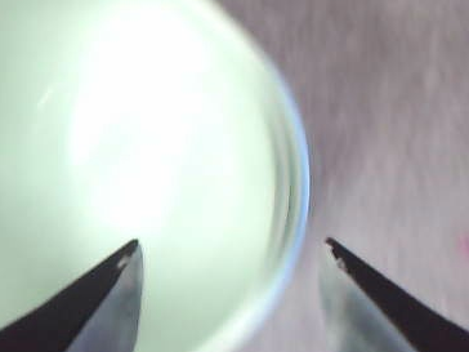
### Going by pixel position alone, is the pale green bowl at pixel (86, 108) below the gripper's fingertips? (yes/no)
no

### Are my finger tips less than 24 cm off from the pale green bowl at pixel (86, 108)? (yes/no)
yes

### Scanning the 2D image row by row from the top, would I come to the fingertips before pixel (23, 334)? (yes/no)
yes

